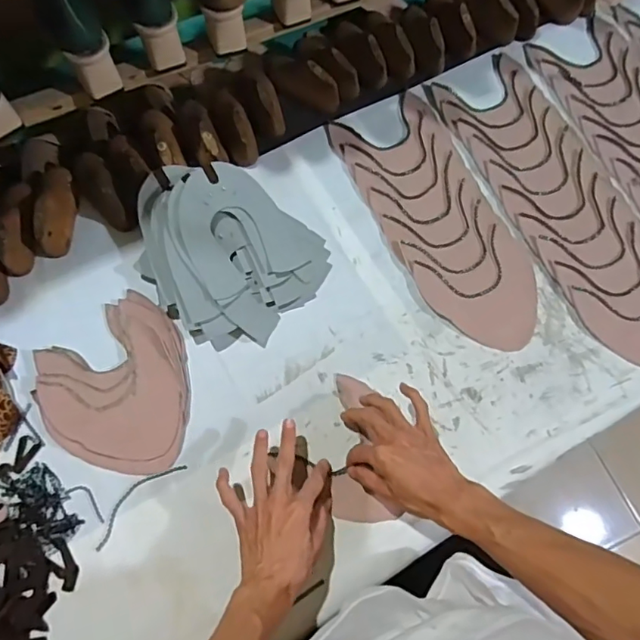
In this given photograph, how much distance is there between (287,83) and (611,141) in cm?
50.2

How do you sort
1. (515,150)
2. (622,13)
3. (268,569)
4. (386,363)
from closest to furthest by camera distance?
1. (268,569)
2. (386,363)
3. (515,150)
4. (622,13)

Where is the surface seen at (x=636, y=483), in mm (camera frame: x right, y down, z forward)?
(846, 436, 1399)

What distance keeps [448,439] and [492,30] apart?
2.220ft

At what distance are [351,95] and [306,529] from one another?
0.62 meters

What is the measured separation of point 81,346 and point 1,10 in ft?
2.02

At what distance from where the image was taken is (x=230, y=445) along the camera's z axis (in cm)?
65.1

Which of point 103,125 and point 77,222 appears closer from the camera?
point 77,222

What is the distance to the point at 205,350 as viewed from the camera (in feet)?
2.26

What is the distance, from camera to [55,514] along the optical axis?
2.028 ft

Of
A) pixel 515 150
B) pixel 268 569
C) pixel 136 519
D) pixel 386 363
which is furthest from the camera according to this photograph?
pixel 515 150

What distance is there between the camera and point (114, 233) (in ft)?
2.43

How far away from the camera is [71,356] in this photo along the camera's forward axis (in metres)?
0.68

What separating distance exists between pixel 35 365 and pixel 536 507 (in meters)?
1.45

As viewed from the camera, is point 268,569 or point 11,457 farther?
point 11,457

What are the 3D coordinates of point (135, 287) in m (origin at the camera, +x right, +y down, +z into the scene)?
(-0.251, -0.045, 0.710)

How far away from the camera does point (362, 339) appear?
70.1 cm

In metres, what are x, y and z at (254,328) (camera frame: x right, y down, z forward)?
(-0.086, 0.011, 0.685)

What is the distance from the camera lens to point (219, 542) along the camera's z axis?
2.002 ft

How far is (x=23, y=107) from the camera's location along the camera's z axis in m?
0.67

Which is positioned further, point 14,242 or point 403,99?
point 403,99

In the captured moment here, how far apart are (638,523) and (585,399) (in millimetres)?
946

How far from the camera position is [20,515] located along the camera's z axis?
61.5cm
